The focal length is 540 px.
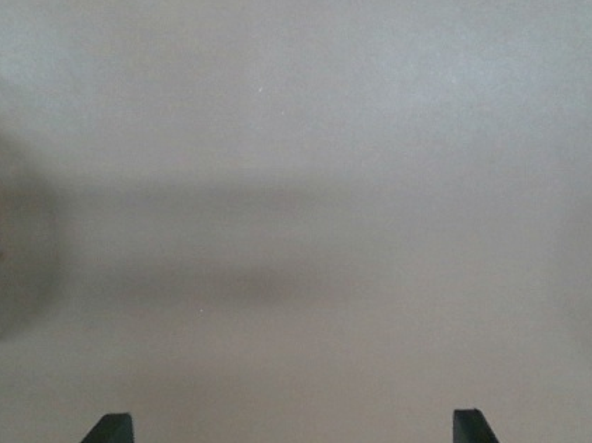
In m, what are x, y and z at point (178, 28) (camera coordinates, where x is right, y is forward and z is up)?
(-0.113, 0.535, 0.188)

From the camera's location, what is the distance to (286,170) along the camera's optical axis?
0.548m

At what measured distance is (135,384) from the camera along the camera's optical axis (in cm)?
61.0

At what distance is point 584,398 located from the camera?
55.7cm

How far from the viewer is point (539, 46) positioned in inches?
19.64

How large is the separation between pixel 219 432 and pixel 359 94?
397mm

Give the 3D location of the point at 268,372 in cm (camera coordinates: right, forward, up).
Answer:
(-2.9, 59.0, -16.3)

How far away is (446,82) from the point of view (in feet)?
1.688

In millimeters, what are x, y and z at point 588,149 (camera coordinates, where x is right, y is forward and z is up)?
(286, 511, 71)

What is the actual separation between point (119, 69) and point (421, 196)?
32.5 cm

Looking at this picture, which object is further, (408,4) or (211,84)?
(211,84)

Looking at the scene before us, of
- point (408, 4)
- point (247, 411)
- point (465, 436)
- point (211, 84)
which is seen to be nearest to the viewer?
point (465, 436)

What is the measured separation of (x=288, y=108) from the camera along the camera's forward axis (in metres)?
0.537

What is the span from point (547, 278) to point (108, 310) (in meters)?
0.464

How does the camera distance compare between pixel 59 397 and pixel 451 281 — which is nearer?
pixel 451 281

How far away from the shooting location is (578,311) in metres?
0.541

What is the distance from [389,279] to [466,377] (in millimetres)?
137

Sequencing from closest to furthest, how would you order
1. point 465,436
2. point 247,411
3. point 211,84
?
point 465,436 < point 211,84 < point 247,411

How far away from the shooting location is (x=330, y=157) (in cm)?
54.1

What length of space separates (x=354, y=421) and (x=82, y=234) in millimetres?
353

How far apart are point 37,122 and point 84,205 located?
95 mm

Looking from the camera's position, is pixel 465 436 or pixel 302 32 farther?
pixel 302 32

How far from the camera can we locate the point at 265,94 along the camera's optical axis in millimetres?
536
